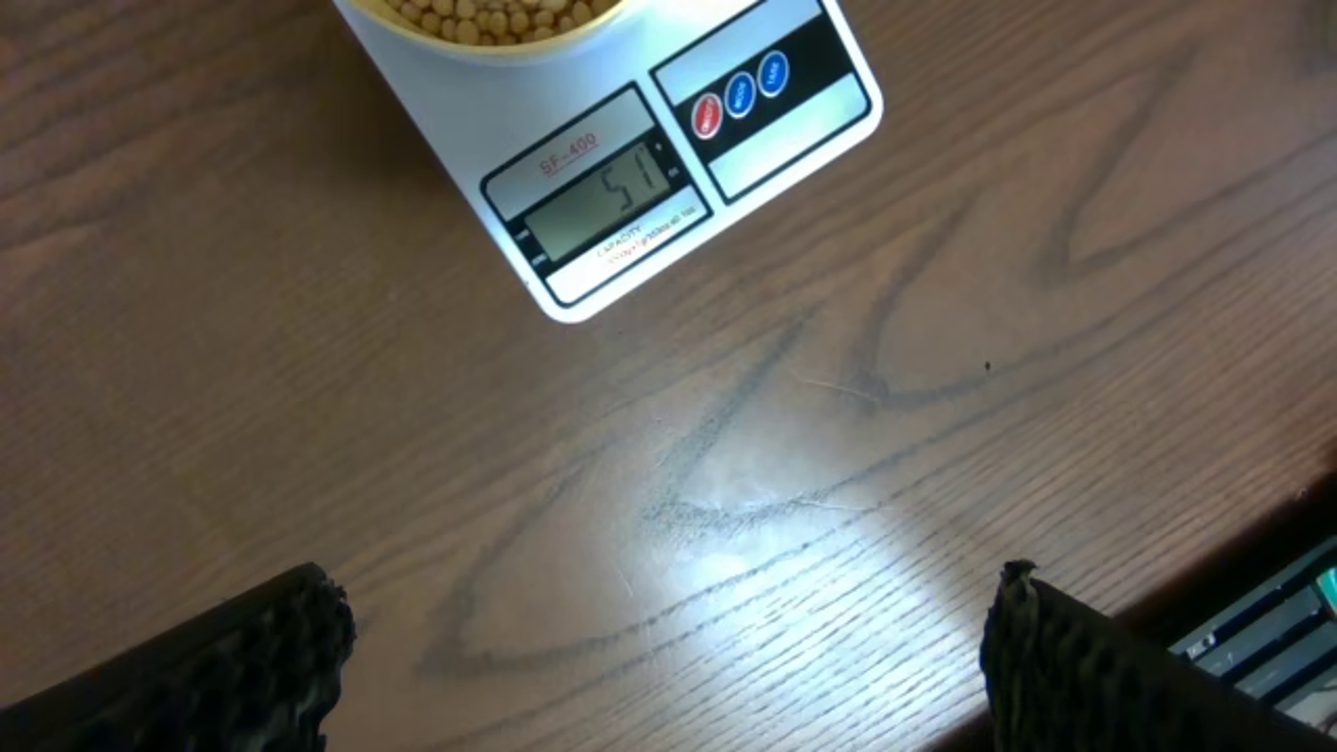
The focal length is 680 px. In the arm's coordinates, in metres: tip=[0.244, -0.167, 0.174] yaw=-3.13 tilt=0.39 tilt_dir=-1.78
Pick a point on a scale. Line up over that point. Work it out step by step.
Scale: at (615, 147)
Where the gripper would land: (631, 426)
Gap right in the picture ~ -0.007 m
Gap up in the picture ~ 0.105 m
Picture right, in the arm's axes = (cos(yaw), sin(yaw)) = (cos(-3.13), sin(-3.13)) = (-1.000, -0.012)
Picture up, in the arm's axes = (-sin(yaw), cos(yaw)) = (0.012, -1.000)
Move = gap right * picture right + gap up * picture up = -0.007 * (-1.000, -0.012) + 0.105 * (0.012, -1.000) = (0.008, -0.105) m
New position = tip + move = (0.244, -0.167) + (0.008, -0.105) = (0.252, -0.272) m
Distance to move = sqrt(0.008**2 + (-0.105)**2) = 0.105 m
Lined up before moving (within 0.02 m)? 0.105 >= 0.02, so no
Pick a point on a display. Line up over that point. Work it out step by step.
Display: at (615, 191)
Where the gripper would land: (631, 426)
Gap right in the picture ~ -0.006 m
Gap up in the picture ~ 0.090 m
Picture right, in the arm's axes = (cos(yaw), sin(yaw)) = (cos(-3.13), sin(-3.13)) = (-1.000, -0.012)
Picture up, in the arm's axes = (-sin(yaw), cos(yaw)) = (0.012, -1.000)
Move = gap right * picture right + gap up * picture up = -0.006 * (-1.000, -0.012) + 0.090 * (0.012, -1.000) = (0.007, -0.090) m
New position = tip + move = (0.244, -0.167) + (0.007, -0.090) = (0.251, -0.257) m
Distance to move = sqrt(0.007**2 + (-0.090)**2) = 0.090 m
Lined up before moving (within 0.02 m)? 0.090 >= 0.02, so no
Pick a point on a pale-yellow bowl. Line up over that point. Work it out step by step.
Pale-yellow bowl: at (540, 51)
Where the gripper would land: (631, 426)
Gap right in the picture ~ -0.029 m
Gap up in the picture ~ 0.121 m
Picture right, in the arm's axes = (cos(yaw), sin(yaw)) = (cos(-3.13), sin(-3.13)) = (-1.000, -0.012)
Picture up, in the arm's axes = (-sin(yaw), cos(yaw)) = (0.012, -1.000)
Move = gap right * picture right + gap up * picture up = -0.029 * (-1.000, -0.012) + 0.121 * (0.012, -1.000) = (0.030, -0.121) m
New position = tip + move = (0.244, -0.167) + (0.030, -0.121) = (0.274, -0.288) m
Distance to move = sqrt(0.030**2 + (-0.121)**2) = 0.125 m
Lined up before moving (within 0.02 m)? 0.125 >= 0.02, so no
